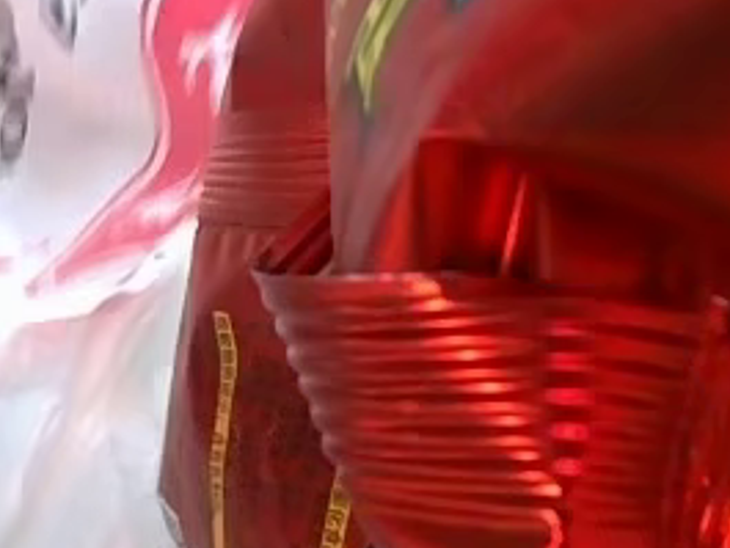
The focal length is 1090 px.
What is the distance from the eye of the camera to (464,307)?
0.195 feet

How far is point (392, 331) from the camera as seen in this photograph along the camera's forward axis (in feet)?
0.199

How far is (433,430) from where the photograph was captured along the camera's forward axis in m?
0.060

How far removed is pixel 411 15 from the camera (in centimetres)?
7.3

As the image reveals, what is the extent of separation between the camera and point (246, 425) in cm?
10.8

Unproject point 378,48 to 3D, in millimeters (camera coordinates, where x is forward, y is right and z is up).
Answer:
(75, 1, 15)

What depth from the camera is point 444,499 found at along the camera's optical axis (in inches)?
2.34

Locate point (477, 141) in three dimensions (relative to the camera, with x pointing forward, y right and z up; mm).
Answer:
(62, 6, 7)

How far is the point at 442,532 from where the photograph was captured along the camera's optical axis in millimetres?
59

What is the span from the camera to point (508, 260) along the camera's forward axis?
6.2cm

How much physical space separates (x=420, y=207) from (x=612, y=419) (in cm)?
1.7

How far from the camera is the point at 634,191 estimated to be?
60mm

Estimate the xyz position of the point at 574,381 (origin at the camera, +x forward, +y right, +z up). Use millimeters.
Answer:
(57, 11, -6)
